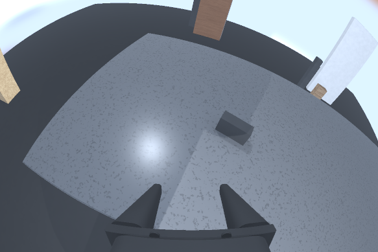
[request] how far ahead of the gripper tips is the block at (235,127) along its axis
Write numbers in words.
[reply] twenty centimetres
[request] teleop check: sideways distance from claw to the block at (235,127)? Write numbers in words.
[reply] right by nine centimetres
